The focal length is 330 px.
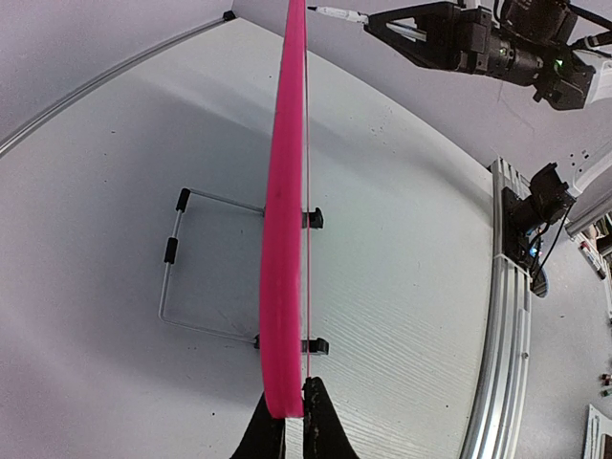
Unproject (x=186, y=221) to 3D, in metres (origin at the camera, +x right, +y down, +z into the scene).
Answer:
(-0.125, -0.002, 0.354)

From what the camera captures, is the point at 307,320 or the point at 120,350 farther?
the point at 307,320

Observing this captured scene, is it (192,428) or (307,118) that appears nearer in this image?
(192,428)

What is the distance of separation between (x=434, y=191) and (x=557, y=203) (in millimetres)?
240

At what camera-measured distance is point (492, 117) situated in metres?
0.62

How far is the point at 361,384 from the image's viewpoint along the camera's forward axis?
0.32m

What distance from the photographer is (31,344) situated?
225mm

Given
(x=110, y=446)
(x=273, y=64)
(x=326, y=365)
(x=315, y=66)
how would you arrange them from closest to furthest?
(x=110, y=446) → (x=326, y=365) → (x=273, y=64) → (x=315, y=66)

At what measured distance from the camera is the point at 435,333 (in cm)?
38.7

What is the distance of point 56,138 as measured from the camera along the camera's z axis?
0.35 meters

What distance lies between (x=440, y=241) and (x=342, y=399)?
292 millimetres

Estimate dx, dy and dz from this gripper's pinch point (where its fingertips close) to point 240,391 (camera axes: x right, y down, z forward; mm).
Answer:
(-55, 108, 186)

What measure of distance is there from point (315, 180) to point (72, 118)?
366 mm

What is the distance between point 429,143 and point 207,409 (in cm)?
60.9

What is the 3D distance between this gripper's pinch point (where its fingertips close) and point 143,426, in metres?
0.23

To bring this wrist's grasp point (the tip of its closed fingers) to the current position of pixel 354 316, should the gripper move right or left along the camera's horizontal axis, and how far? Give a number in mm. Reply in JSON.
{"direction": "right", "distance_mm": 65}

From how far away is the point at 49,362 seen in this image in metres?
0.23

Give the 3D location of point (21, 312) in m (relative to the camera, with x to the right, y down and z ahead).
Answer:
(-0.276, 0.088, 0.235)

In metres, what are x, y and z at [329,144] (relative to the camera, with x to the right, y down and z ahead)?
(0.050, -0.125, 0.506)

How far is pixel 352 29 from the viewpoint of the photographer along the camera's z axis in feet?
2.03

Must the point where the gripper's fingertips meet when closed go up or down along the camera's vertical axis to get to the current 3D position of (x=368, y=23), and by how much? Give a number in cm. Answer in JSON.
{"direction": "up", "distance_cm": 23.1}

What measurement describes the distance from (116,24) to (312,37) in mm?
435

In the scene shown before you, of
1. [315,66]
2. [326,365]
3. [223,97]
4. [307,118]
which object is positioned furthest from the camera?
[315,66]

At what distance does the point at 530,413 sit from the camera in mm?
355

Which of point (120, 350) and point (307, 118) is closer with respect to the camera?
point (120, 350)

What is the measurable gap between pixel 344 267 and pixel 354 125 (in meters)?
0.28

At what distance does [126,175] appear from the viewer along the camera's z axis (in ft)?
1.17
